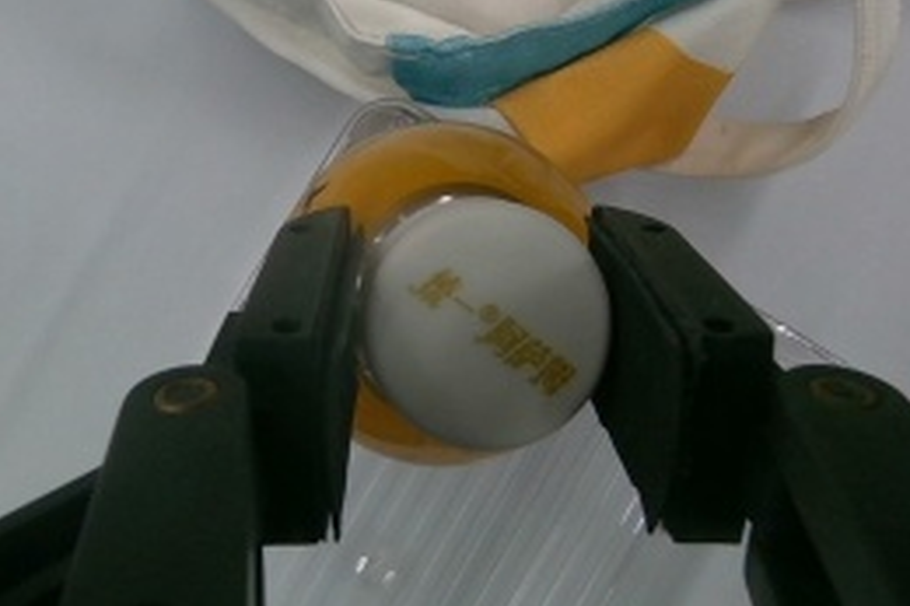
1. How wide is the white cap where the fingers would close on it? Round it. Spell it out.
three centimetres
